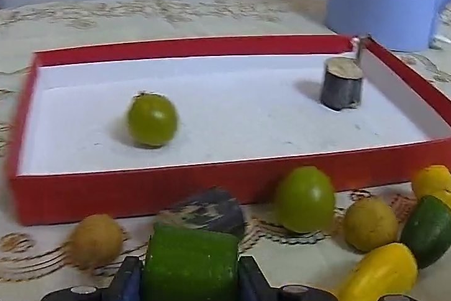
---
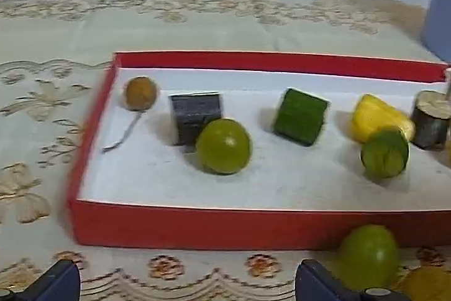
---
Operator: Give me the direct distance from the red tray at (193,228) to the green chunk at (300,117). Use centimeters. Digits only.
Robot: 12.8
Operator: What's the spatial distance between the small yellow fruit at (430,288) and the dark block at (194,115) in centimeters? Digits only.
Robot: 18.0
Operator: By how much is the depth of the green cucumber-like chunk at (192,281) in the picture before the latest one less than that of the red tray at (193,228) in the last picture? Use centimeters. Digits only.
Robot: 10.5
